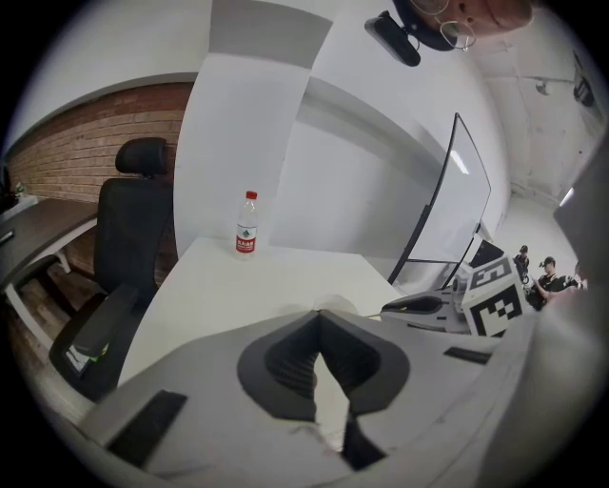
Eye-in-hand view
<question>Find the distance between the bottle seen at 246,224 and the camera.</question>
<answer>0.399 metres</answer>
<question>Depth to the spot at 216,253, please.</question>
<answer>0.439 metres</answer>
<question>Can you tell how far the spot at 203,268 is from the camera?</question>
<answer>0.359 metres</answer>
